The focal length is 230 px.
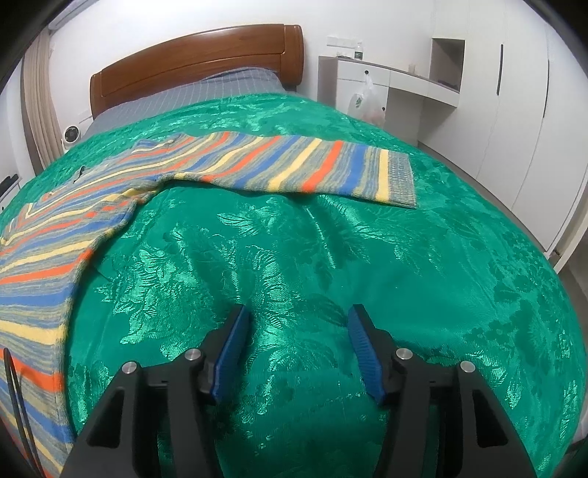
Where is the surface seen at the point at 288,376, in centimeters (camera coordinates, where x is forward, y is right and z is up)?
(8.1, -0.3, -5.0)

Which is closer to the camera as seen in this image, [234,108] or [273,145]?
[273,145]

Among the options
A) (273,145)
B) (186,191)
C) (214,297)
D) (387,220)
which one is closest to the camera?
(214,297)

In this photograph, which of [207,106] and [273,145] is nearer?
[273,145]

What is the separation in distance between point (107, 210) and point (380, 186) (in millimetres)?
251

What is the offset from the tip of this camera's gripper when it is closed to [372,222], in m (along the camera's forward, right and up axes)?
(0.012, 0.049, 0.056)

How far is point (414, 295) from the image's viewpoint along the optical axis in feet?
0.338

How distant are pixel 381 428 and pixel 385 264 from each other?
0.085 meters

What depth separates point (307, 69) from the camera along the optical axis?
1.380m

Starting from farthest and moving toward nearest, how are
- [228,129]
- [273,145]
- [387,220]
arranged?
[228,129]
[273,145]
[387,220]

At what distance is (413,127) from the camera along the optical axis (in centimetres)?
182.0

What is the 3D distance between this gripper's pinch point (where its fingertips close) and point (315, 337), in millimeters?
35

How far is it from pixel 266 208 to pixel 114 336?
0.427ft

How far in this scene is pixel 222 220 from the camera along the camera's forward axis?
151 mm

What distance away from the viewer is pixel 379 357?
0.071 metres

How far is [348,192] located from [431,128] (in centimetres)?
227.8

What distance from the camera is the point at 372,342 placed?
7.8cm

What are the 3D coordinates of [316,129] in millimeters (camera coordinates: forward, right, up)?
(280, 27, 171)

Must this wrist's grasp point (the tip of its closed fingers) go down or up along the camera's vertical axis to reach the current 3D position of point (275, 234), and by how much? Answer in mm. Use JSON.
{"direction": "up", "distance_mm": 48}

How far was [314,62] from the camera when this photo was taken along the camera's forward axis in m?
1.343

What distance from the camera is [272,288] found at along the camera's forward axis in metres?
0.114

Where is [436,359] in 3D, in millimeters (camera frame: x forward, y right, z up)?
(79, 63, -48)

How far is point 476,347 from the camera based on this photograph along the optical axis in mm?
77

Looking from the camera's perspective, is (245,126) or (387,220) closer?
(387,220)

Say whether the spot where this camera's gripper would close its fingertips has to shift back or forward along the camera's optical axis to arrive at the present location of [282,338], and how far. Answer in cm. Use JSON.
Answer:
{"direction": "back", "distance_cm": 3.5}

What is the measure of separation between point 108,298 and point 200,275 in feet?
0.207

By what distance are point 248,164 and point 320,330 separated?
176 mm
